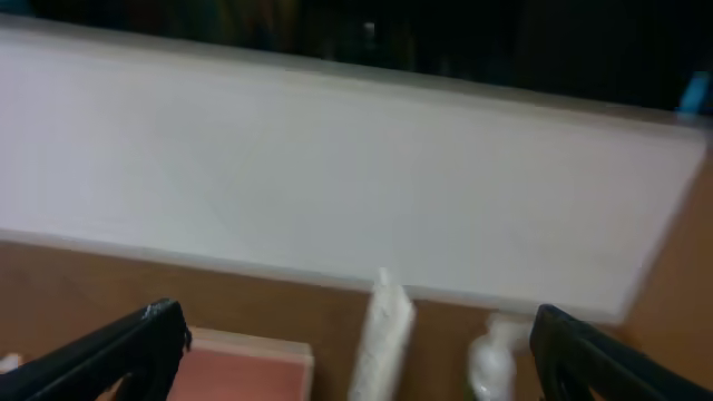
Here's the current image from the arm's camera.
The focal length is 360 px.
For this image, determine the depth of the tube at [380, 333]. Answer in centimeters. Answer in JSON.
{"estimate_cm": 37.8}
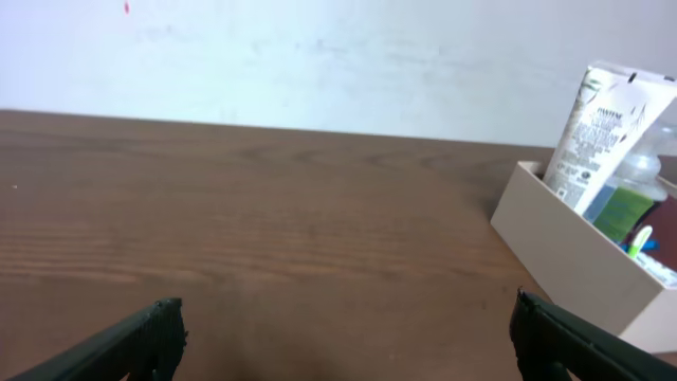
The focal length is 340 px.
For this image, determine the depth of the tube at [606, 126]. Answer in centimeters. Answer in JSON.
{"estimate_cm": 32.7}
